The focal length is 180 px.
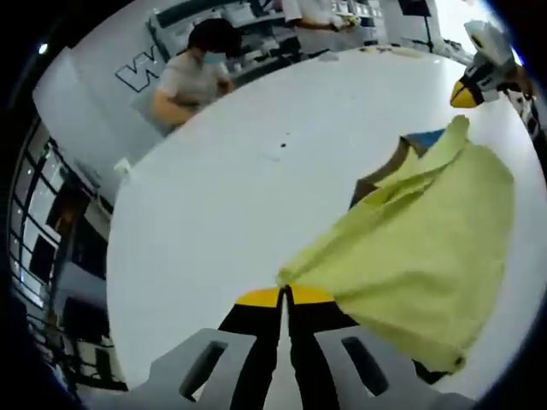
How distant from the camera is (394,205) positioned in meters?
0.179

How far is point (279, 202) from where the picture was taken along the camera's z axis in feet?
0.819

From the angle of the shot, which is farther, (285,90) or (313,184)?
(285,90)

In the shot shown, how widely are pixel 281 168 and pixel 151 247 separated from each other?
0.879 ft

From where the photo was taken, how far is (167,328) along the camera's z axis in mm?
167

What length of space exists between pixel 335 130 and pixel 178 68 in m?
0.812

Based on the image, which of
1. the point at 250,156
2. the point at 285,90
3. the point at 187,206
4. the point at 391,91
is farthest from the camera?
the point at 285,90

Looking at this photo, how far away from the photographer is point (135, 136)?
4.593 ft

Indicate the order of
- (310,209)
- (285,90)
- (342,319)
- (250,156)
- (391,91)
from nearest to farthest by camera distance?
(342,319) < (310,209) < (250,156) < (391,91) < (285,90)

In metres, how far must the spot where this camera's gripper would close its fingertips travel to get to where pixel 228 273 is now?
0.100

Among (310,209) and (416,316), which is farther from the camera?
(310,209)

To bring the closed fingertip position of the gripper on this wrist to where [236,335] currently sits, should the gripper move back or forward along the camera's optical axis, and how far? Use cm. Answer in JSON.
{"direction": "back", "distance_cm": 6.7}

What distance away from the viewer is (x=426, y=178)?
0.583 feet

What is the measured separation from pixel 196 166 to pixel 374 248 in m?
0.377

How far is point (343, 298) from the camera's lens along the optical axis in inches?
5.57

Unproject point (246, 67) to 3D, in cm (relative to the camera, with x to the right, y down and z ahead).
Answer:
(-35.7, -157.8, 161.4)

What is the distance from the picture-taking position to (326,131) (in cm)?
32.9

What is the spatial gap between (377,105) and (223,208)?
17.41 inches

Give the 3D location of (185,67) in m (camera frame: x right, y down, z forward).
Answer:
(-0.445, -0.674, 0.602)

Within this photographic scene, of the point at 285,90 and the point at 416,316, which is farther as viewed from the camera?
the point at 285,90

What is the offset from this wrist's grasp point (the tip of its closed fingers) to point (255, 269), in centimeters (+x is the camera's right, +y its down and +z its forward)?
(-2.3, 2.1, 7.3)

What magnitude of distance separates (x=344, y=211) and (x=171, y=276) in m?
0.254

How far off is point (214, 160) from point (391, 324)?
1.325 ft

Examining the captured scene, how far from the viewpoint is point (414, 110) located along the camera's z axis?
0.326m

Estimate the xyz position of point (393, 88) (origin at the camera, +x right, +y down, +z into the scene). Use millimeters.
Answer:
(401, -409, 436)

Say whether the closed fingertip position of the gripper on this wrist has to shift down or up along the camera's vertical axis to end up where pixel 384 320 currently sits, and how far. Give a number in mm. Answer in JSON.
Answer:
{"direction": "down", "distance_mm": 49}

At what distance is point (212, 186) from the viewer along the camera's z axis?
12.26 inches
